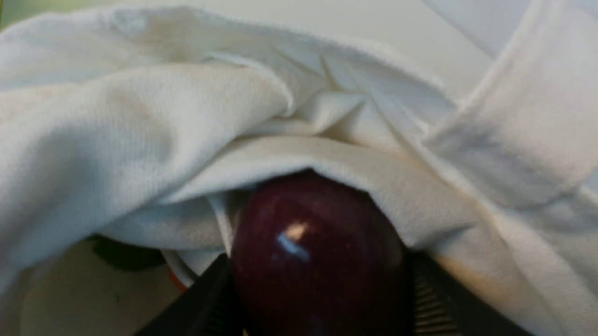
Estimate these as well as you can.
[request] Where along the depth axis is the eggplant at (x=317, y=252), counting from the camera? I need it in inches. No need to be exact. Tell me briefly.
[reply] The depth is 3 inches.
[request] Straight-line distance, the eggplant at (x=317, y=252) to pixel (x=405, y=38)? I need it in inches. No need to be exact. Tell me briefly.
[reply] Best guess: 5 inches.
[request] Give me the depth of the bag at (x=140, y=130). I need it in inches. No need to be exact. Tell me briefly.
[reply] That's 4 inches.
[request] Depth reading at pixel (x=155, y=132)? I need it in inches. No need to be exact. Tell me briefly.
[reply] Looks like 4 inches.
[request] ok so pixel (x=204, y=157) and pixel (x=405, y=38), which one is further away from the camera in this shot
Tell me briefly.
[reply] Pixel (x=405, y=38), by depth.
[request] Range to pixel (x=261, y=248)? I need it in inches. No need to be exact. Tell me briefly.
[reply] Looks like 4 inches.
